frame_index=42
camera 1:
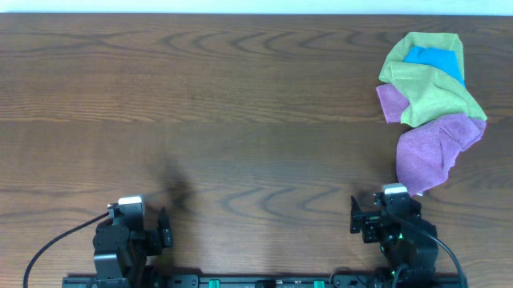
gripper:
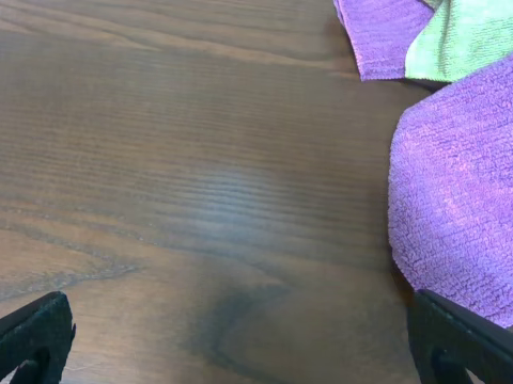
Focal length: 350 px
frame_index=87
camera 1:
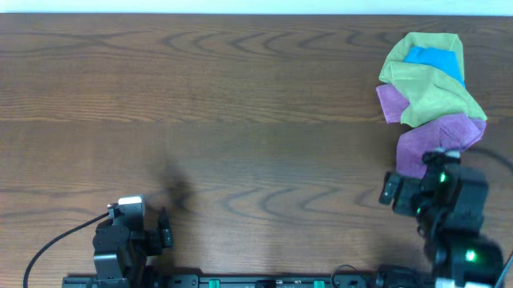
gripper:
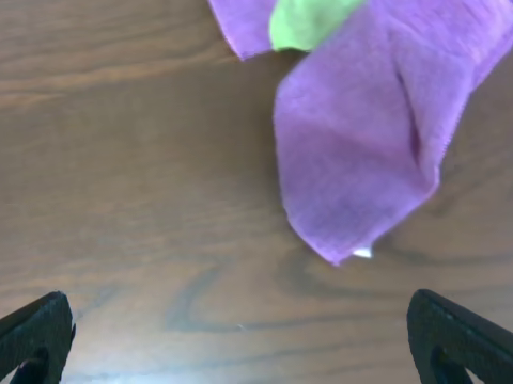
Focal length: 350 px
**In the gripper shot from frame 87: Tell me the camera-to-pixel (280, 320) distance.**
approximately 262 mm

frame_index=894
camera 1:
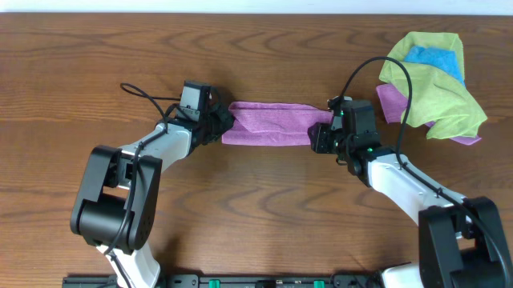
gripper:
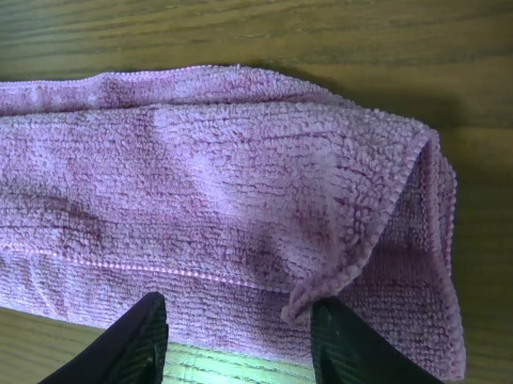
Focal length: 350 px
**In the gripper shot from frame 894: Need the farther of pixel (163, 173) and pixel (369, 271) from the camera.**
pixel (163, 173)

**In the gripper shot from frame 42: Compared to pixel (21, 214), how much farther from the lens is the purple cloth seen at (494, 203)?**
approximately 30 mm

